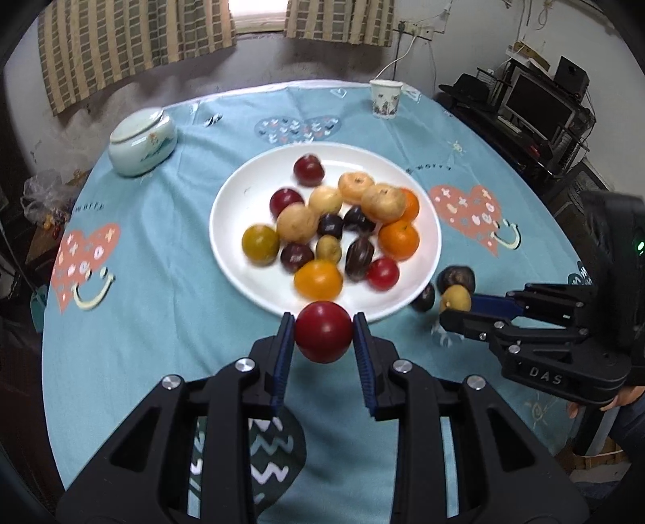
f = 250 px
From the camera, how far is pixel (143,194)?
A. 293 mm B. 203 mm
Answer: A.
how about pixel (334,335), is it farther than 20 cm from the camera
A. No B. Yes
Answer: A.
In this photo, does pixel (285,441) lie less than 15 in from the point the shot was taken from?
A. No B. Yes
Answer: B.
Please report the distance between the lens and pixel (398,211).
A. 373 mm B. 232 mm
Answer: B.
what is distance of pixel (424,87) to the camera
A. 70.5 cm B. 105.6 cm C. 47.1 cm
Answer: B.
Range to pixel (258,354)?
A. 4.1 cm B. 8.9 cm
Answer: B.
